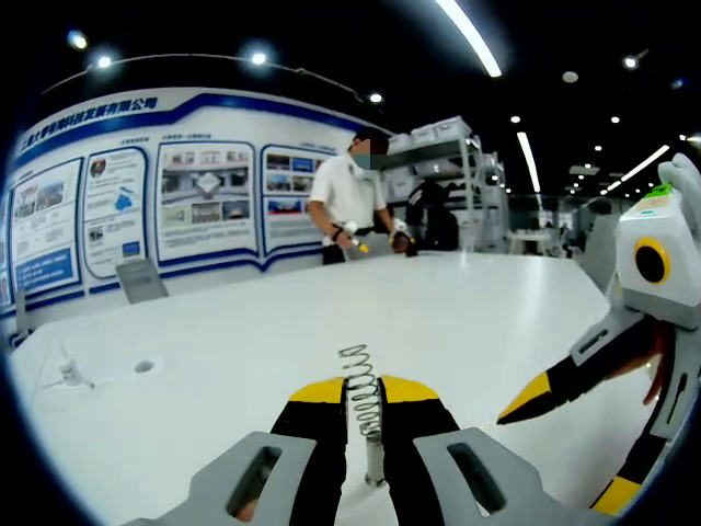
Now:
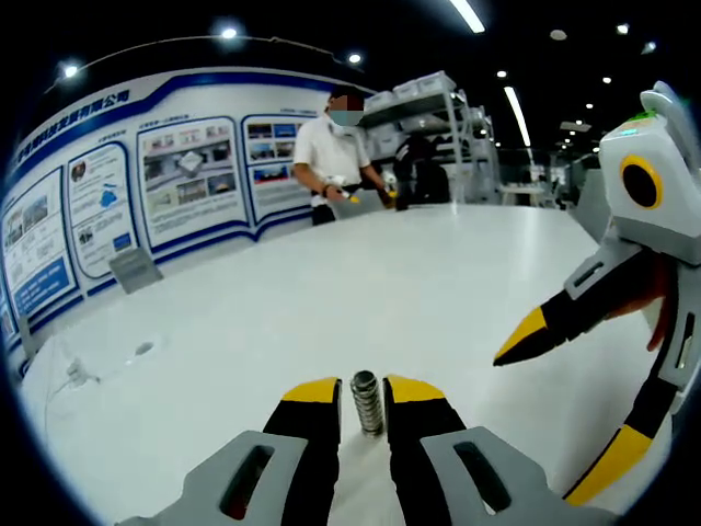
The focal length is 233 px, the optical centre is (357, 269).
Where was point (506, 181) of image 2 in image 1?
[515, 228]
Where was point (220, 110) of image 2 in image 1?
[242, 135]
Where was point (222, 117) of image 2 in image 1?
[244, 143]
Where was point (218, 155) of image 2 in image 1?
[235, 180]
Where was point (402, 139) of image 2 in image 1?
[416, 184]
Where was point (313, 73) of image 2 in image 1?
[335, 110]
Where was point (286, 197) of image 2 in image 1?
[297, 232]
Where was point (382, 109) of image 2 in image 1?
[399, 152]
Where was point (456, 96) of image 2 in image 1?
[471, 143]
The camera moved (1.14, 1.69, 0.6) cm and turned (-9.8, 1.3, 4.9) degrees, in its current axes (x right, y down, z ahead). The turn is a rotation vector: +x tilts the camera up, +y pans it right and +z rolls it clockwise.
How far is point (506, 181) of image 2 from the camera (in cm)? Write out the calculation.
In image 1: (515, 228)
Lens distortion: too large to triangulate
Estimated depth ≈ 458.0 cm
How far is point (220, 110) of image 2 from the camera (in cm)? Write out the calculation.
In image 1: (242, 135)
Lens distortion: too large to triangulate
Estimated depth ≈ 149.5 cm
